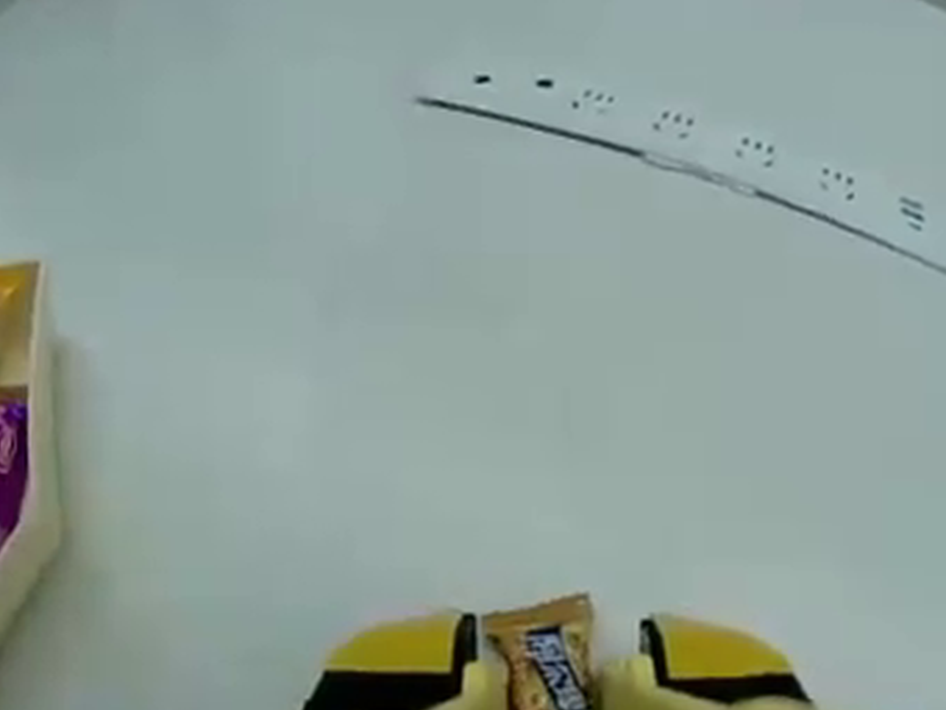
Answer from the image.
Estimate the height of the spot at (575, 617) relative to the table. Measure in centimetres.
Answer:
1.8 cm
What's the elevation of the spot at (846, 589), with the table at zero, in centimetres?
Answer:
0.0 cm
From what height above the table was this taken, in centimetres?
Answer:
14.7 cm
